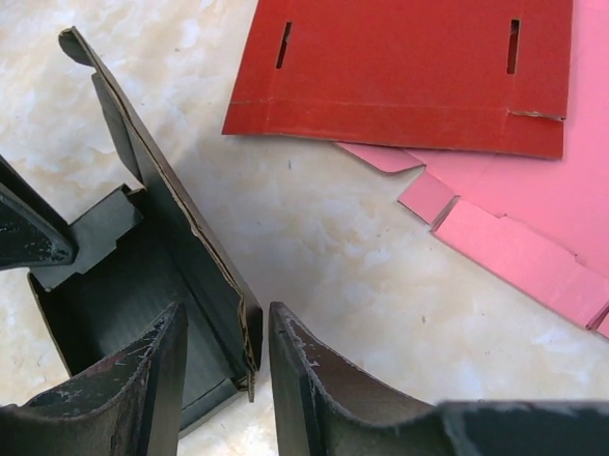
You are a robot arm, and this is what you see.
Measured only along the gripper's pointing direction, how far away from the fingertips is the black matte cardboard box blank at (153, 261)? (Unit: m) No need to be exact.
0.09 meters in the pointing direction.
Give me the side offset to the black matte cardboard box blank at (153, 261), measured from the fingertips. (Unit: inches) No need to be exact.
2 inches to the left, approximately.
